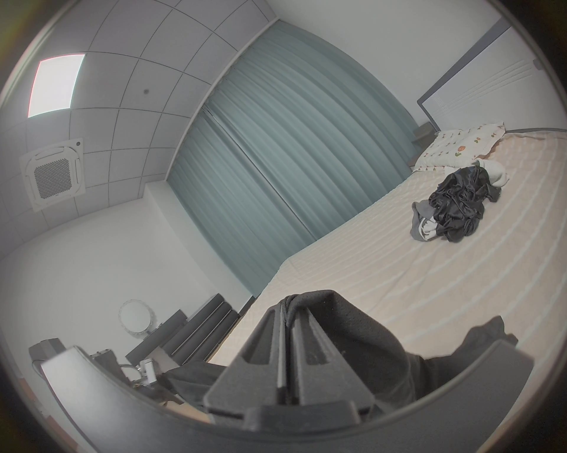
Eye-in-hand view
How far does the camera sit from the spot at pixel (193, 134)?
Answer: 2.01 metres
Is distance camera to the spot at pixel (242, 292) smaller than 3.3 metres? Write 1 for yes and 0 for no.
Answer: 1
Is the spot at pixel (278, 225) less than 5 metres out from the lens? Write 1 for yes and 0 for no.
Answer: 1
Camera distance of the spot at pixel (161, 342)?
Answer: 1.28 metres
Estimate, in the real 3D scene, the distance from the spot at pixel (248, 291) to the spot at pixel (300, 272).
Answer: 1.93 metres
